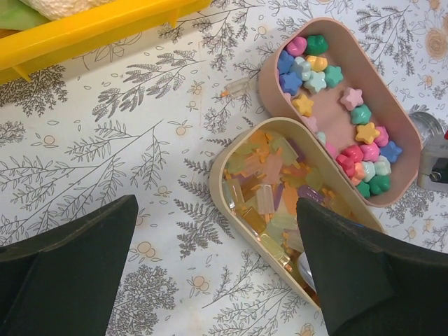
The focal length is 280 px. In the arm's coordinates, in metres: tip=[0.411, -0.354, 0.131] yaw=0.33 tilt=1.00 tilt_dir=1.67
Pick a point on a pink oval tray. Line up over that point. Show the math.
Pink oval tray: at (269, 77)
Where the gripper would land: (179, 199)
Offset right in the image ≈ 0.070 m
Offset up in the image ≈ 0.107 m
Image right, in the arm's axes = (cos(yaw), sin(yaw)) = (cos(0.33), sin(0.33)) = (0.946, 0.324)
Image up, in the arm's axes = (-sin(yaw), cos(yaw)) = (-0.324, 0.946)
Move = offset right × image right + offset up × image up = 0.070 × (0.946, 0.324) + 0.107 × (-0.324, 0.946) = (0.032, 0.124) m
Target = tip + move = (0.411, -0.354) + (0.032, 0.124) = (0.443, -0.230) m
Length of the move = √(0.032² + 0.124²) = 0.128 m
Already lined up (within 0.02 m)? 0.128 ≥ 0.02, so no
